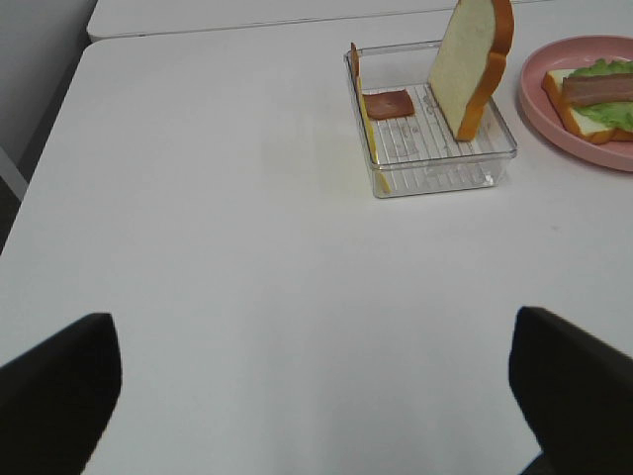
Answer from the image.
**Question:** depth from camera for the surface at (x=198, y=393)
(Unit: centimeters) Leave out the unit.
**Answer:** 35.7

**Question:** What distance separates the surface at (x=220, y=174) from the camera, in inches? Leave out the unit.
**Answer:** 19.8

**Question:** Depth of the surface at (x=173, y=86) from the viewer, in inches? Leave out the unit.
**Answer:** 23.8

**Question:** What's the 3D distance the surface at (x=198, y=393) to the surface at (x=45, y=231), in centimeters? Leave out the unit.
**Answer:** 22.9

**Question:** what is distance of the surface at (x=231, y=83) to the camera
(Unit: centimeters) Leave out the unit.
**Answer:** 60.3

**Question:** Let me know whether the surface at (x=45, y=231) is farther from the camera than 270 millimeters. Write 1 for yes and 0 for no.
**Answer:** 1

